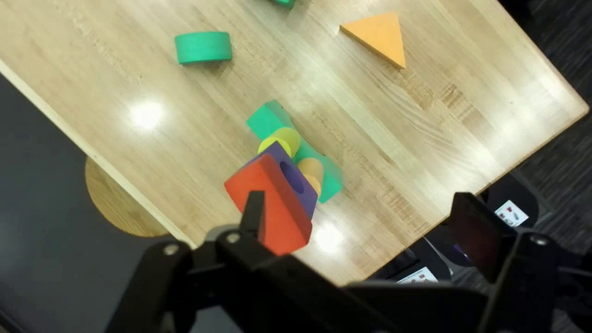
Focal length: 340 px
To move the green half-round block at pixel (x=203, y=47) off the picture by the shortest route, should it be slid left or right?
left
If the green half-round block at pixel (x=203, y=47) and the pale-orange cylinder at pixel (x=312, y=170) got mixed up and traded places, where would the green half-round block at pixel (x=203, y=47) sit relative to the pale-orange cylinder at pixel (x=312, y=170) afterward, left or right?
right
